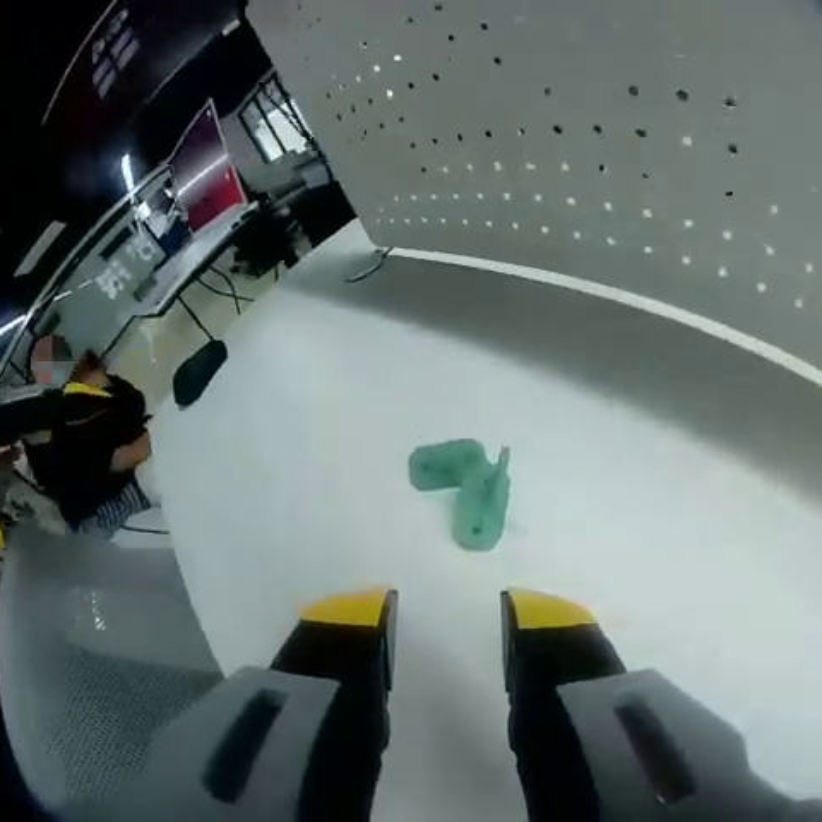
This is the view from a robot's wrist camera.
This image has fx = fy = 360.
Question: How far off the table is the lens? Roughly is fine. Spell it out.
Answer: one hundred seventy-two millimetres

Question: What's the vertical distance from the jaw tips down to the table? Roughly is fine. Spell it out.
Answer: forty-one millimetres

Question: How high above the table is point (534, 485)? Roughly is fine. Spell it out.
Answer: zero millimetres

